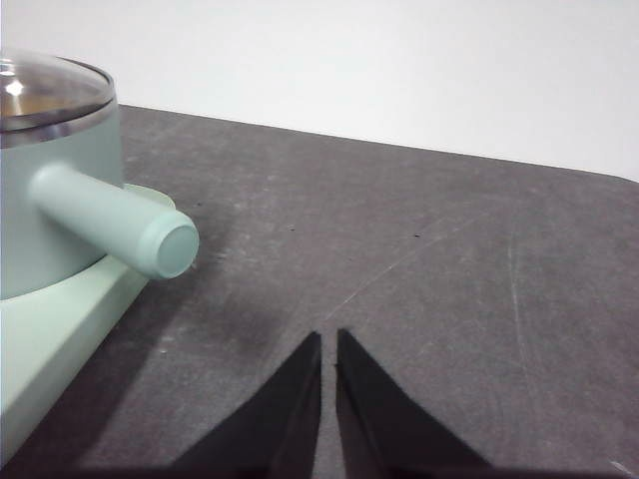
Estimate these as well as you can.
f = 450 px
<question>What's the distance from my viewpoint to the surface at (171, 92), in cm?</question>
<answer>70.5 cm</answer>
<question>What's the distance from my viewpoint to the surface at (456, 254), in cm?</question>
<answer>43.9 cm</answer>
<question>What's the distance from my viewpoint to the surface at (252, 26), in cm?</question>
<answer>64.5 cm</answer>
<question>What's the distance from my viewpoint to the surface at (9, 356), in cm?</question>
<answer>20.1 cm</answer>
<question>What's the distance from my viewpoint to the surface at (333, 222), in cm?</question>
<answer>46.7 cm</answer>
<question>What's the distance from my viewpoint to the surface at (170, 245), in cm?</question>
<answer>19.3 cm</answer>
